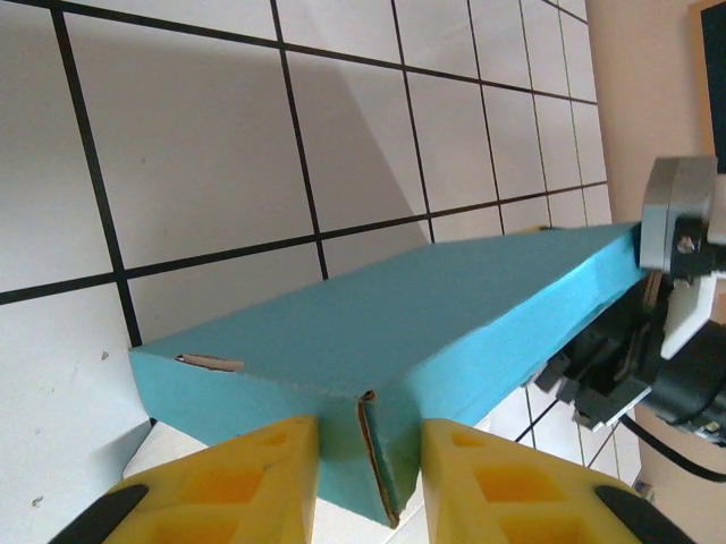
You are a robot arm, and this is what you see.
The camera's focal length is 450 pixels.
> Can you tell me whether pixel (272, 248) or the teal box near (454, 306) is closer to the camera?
teal box near (454, 306)
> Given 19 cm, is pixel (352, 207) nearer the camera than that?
No
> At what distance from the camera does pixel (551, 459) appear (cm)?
7
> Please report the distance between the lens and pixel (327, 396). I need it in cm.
9
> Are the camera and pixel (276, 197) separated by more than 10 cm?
Yes
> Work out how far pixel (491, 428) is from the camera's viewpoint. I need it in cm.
35
